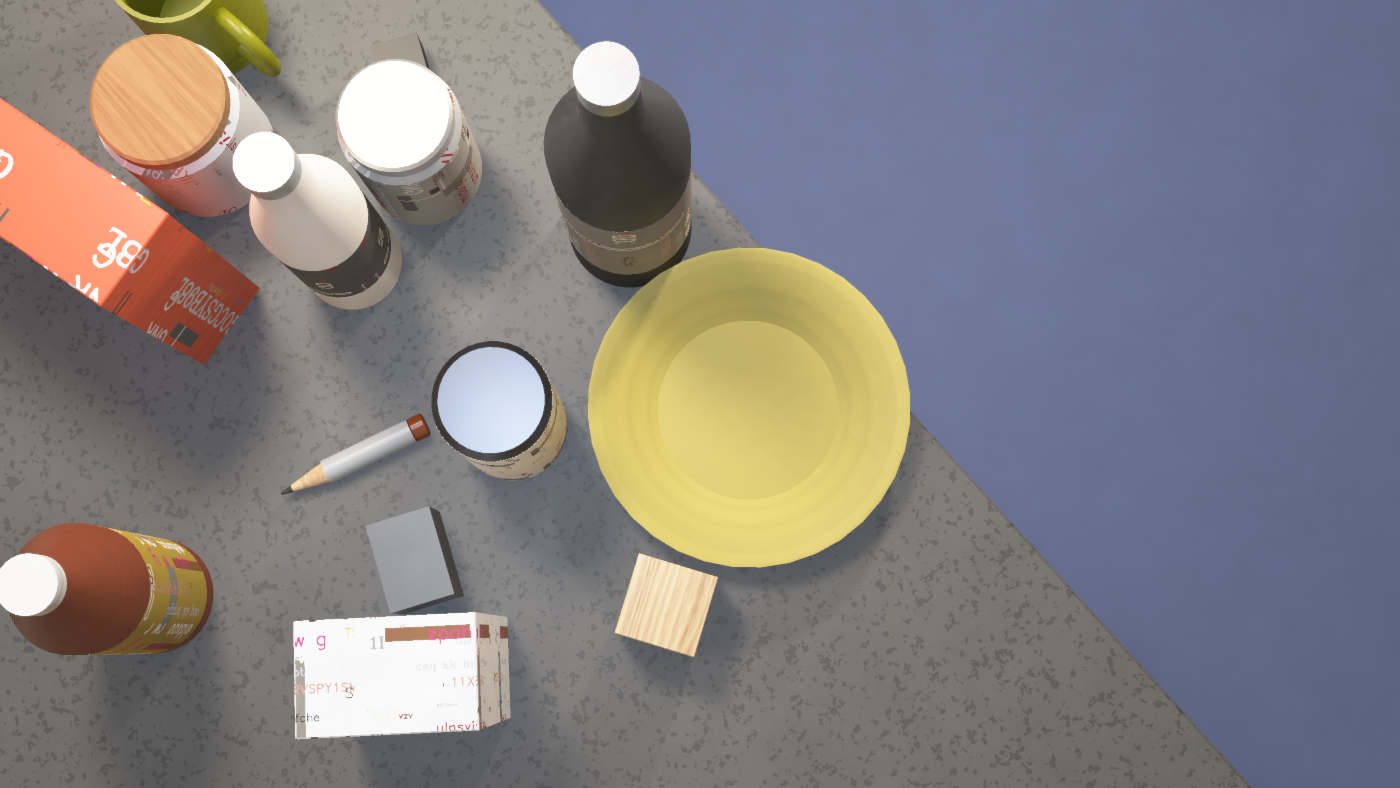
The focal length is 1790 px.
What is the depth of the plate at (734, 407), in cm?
107.1
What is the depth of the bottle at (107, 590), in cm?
93.8
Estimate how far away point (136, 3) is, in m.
1.071
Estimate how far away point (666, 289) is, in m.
1.080
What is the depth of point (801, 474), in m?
1.080
